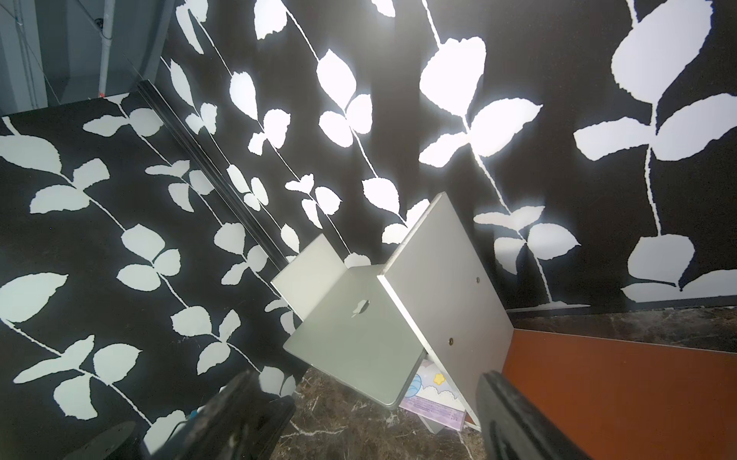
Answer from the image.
camera to point (379, 136) distance pls
A. 834 mm
B. 505 mm
Answer:
B
What distance is there between point (73, 427) and point (159, 399)?
A. 243 mm
B. 79 mm
C. 139 mm
Answer:
C
Which of point (508, 262) or point (199, 434) is the shorter distance from the camera?
A. point (508, 262)
B. point (199, 434)
Answer:
B
For this image, determine the depth of point (159, 399).
A. 329 mm
B. 2234 mm
C. 623 mm
D. 1179 mm
Answer:
C
Range to point (390, 82)?
A. 442 mm
B. 951 mm
C. 206 mm
Answer:
A
What's the range from the camera to point (73, 427)?
A. 519 mm
B. 113 mm
C. 242 mm
D. 1115 mm
Answer:
A
Depth estimate for point (265, 222), please.
A. 1609 mm
B. 853 mm
Answer:
B
